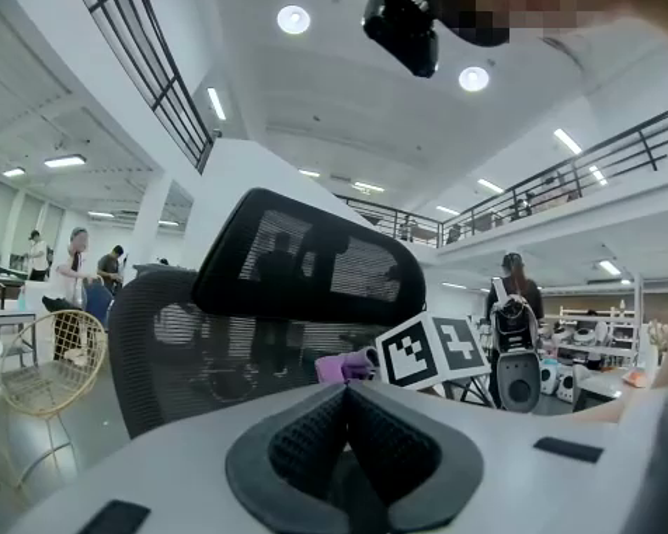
Q: Now determine: the spot at (345, 367) or point (435, 126), which is farther from the camera? Answer in a sentence.
A: Checking the spot at (345, 367) against point (435, 126), the farther from the camera turns out to be point (435, 126).
Q: Tell me how far it is between the headrest at (308, 259) and the spot at (345, 367). Answer in a sentence.
A: The spot at (345, 367) lies at a distance from the headrest at (308, 259) of about 0.16 m.
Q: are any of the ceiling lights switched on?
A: Yes, several ceiling lights are lit.
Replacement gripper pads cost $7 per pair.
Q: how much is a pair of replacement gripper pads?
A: $7 per pair
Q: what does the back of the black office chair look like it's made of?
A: It looks like black mesh fabric.
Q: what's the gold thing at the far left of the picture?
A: a wire-frame chair
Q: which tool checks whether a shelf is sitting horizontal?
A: a spirit level
Q: Report the point-to-point distance between point (503, 245) and point (489, 136). Tell me briefly.
A: Between point (503, 245) and point (489, 136), the distance is 3.01 m.
Q: Quick one: depth of the headrest at (308, 259)? Answer in a sentence.
A: Seen from the camera, the headrest at (308, 259) lies at a depth of 0.28 m.
